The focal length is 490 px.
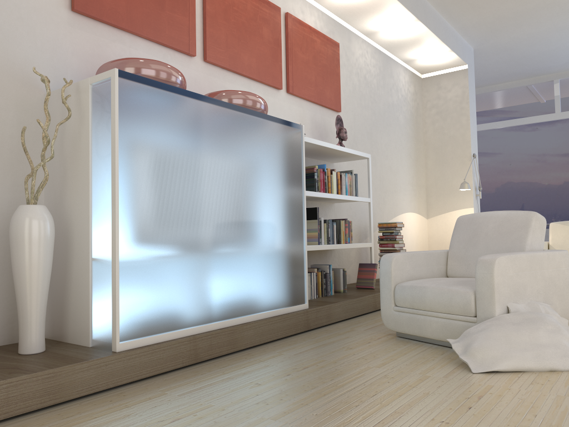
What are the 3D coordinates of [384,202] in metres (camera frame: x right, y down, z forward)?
(1.31, -0.15, 6.47)

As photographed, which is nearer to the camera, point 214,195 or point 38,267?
point 38,267

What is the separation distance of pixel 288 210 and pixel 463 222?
52.5 inches

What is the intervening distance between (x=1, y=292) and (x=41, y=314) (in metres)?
0.38

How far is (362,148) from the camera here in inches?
238

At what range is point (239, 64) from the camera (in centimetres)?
419

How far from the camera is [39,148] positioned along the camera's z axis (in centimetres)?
281

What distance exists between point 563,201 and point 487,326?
43.5ft

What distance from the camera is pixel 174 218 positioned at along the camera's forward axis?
271 centimetres

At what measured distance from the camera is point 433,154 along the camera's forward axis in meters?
7.65

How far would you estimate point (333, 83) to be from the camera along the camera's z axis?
17.9 ft

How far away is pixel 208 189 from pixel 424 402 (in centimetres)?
164

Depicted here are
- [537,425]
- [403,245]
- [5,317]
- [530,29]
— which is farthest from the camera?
[530,29]

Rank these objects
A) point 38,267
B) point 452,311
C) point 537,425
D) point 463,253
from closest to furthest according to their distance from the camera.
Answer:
point 537,425 < point 38,267 < point 452,311 < point 463,253

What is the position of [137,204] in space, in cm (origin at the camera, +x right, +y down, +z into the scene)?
(-75, -4, 252)

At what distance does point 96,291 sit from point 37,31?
1.55 meters

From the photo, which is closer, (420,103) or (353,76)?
(353,76)

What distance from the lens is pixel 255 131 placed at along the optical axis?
331cm

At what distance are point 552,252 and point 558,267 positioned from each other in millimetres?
115

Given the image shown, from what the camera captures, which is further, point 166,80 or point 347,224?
point 347,224

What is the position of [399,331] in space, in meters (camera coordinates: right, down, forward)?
(0.78, 0.80, 3.35)

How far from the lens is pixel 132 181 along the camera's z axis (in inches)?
98.4

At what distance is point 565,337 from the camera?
2616mm
